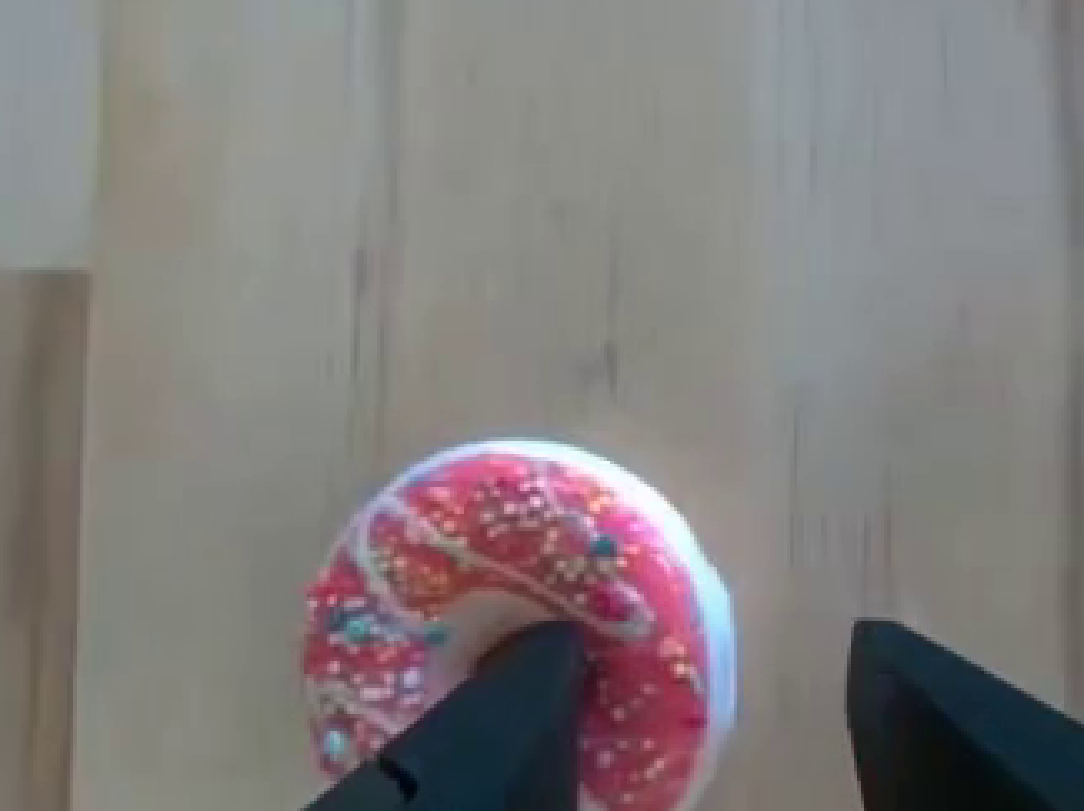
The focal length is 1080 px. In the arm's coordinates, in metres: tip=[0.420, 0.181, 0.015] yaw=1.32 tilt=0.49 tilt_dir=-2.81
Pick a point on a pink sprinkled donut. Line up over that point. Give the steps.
Pink sprinkled donut: pixel (652, 669)
Going straight down, the gripper lands at: (735, 659)
Gap right in the image ≈ -0.007 m
Gap up in the image ≈ -0.001 m
Image right, in the arm's axes = (cos(yaw), sin(yaw)) = (cos(1.32), sin(1.32)) = (0.248, 0.969)
Image up, in the arm's axes = (-sin(yaw), cos(yaw)) = (-0.969, 0.248)
Move = gap right * image right + gap up * image up = -0.007 * (0.248, 0.969) + (-0.001) * (-0.969, 0.248) = (-0.001, -0.007) m
New position = tip + move = (0.420, 0.181) + (-0.001, -0.007) = (0.419, 0.174) m
Distance to move = sqrt((-0.001)^2 + (-0.007)^2) = 0.007 m
Lined up before moving (within 0.02 m)? 0.007 < 0.02, so yes
